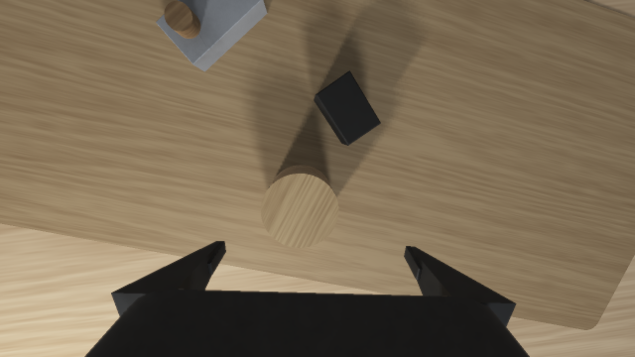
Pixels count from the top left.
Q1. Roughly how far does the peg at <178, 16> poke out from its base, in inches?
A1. 0.5 inches

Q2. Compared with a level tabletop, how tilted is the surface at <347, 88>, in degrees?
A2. 0°

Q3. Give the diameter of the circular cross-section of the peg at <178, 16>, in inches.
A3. 0.7 inches

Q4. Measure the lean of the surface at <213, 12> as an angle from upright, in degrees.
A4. 90°

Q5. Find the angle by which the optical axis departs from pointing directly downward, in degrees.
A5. 12°

